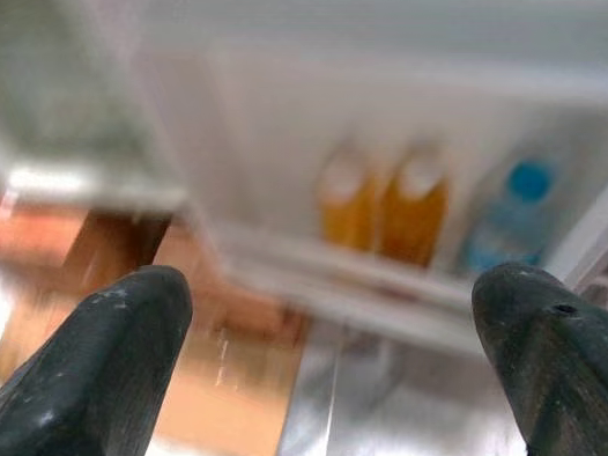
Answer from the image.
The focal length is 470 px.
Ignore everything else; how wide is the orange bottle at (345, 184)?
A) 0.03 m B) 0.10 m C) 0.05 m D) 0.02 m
C)
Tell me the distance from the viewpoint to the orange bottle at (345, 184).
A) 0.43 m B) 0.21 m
A)
